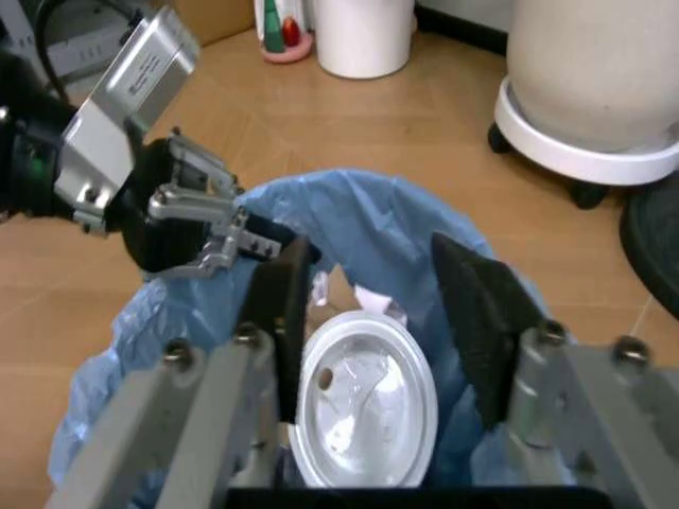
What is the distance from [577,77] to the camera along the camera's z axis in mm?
653

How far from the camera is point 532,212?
764mm

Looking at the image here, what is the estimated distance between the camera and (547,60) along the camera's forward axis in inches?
26.87

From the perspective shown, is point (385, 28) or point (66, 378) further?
point (385, 28)

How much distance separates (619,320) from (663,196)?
267 millimetres

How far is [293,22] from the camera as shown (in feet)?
4.411

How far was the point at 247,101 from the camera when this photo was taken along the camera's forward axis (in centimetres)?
116.0

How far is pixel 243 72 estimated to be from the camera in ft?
4.272

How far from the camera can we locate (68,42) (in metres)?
1.266

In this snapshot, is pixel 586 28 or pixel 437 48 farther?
pixel 437 48

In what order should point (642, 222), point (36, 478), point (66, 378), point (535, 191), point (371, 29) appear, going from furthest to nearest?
point (371, 29), point (535, 191), point (642, 222), point (66, 378), point (36, 478)

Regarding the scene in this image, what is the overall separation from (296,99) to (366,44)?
0.884ft

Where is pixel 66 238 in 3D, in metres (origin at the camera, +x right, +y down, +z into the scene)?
(-0.642, -0.032, 0.803)

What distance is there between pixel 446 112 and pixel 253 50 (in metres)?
0.848

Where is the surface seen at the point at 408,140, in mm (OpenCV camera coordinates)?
(202, -244, 964)

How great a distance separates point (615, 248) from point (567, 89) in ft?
0.857

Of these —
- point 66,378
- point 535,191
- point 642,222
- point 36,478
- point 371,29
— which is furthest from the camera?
point 371,29

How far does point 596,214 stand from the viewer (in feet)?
2.459

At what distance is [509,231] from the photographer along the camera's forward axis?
0.732 meters

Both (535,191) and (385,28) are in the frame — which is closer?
(535,191)

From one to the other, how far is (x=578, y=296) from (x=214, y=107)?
1.089m

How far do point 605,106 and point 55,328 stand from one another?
1.103 m

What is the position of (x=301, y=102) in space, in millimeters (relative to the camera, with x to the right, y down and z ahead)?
(-116, -381, 1131)
